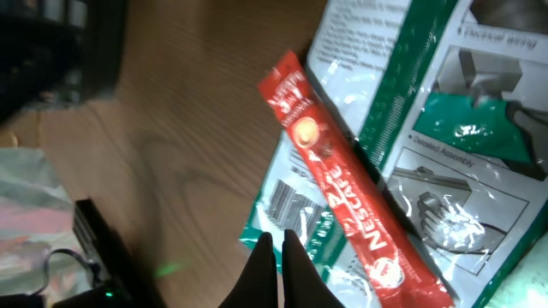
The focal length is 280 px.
[request] Can you tell how far the point at (280, 271) is from the camera? In centimetres, please. Number only.
[reply] 19.1
[request] From the camera, how far is the point at (208, 186)? In centimetres, please. Number only.
[reply] 25.5
[request] how far away is the point at (247, 264) from the camera in this shot
In centimetres, please. Number only.
[reply] 7.1
[request] So how far away from us is the point at (338, 118) in this picture? In centimetres, please. Number only.
[reply] 15.7
[request] Is the point at (151, 284) more in the foreground than the point at (476, 219)? Reply YES or NO.
[reply] NO
[request] What depth does the camera see the point at (511, 94) at? In centimetres, please. Number only.
[reply] 10.4
[request] Give the 3D distance separating the point at (280, 271) and the point at (208, 186). In centimetres, please. Number only.
[reply] 10.3
